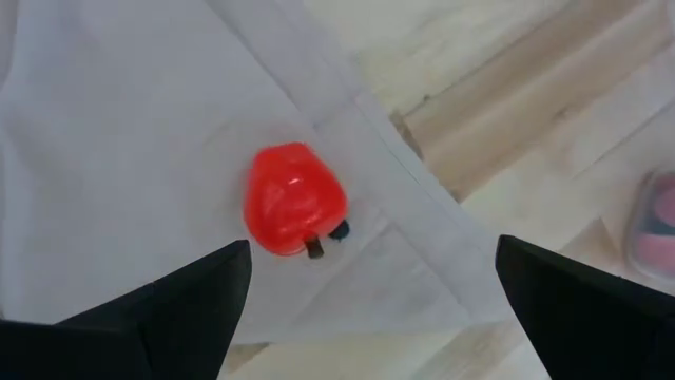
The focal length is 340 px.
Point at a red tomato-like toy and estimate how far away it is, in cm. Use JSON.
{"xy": [293, 214], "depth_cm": 16.9}
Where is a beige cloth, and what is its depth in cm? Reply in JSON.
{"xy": [128, 158], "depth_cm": 18.9}
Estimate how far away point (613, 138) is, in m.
0.289
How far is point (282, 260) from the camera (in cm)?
21.8
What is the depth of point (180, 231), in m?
0.200
